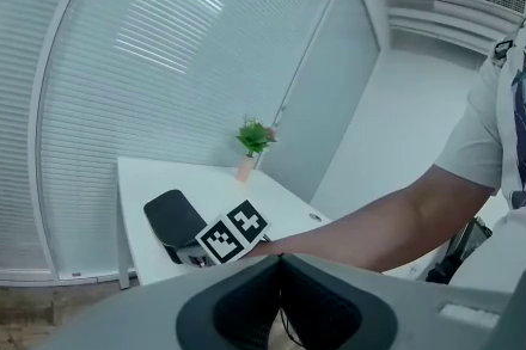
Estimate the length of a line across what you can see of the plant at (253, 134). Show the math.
Real size ≈ 14.5 cm
Edge pixels: (241, 143), (267, 126)
Size in pixels = √((267 − 241)² + (143 − 126)²) = 31 px
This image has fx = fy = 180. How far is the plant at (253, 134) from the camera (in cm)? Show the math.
Distance from the camera = focal length × real size / size in pixels = 180 × 14.5 / 31 = 84.2 cm
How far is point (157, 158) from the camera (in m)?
0.698
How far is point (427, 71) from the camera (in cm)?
166.8
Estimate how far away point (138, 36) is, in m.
0.457
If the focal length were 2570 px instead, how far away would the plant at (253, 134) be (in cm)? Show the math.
Distance from the camera = focal length × real size / size in pixels = 2570 × 14.5 / 31 = 1202.1 cm
